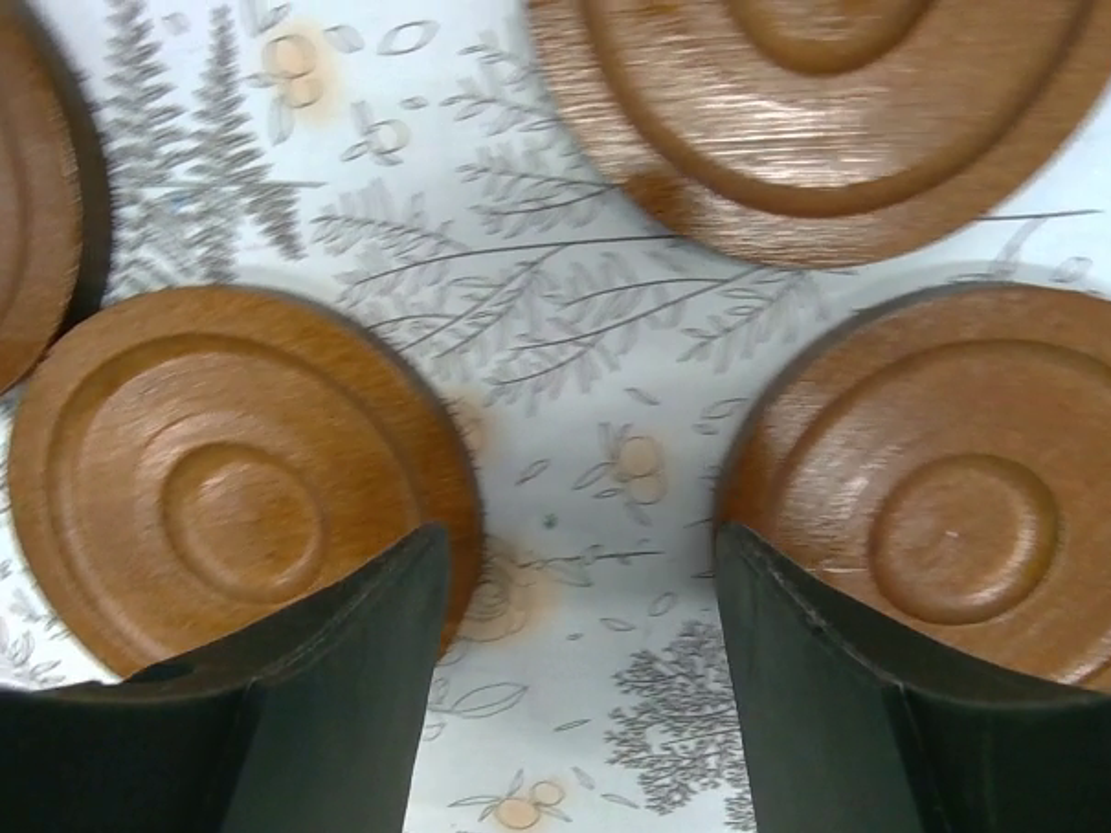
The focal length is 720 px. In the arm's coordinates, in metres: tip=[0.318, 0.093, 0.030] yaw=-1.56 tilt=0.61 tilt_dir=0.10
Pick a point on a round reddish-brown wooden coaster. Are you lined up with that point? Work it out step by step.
Round reddish-brown wooden coaster: pixel (39, 164)
Where the gripper would land if it went straight down: (588, 509)
Offset right in the picture ≈ -0.108 m
Offset up in the picture ≈ 0.075 m
Picture right, in the arm's axes = (cos(yaw), sin(yaw)) = (cos(-1.56), sin(-1.56)) = (0.011, -1.000)
Picture up, in the arm's axes = (-sin(yaw), cos(yaw)) = (1.000, 0.011)
Move = offset right × picture right + offset up × picture up = -0.108 × (0.011, -1.000) + 0.075 × (1.000, 0.011) = (0.074, 0.109) m
Goal = tip + move = (0.318, 0.093) + (0.074, 0.109) = (0.392, 0.202) m
Distance to move = √(0.074² + 0.109²) = 0.132 m
Lined up (within 0.02 m)? 0.132 ≥ 0.02, so no
